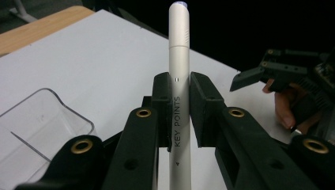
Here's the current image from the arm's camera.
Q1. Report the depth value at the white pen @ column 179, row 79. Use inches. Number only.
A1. 3.9

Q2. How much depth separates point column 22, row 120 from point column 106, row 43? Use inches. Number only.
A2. 8.7

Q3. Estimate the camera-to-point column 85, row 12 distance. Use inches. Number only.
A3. 18.4

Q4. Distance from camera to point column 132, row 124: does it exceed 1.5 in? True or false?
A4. true

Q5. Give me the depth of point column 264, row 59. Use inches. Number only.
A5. 8.7

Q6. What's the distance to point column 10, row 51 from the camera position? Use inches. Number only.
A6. 13.4

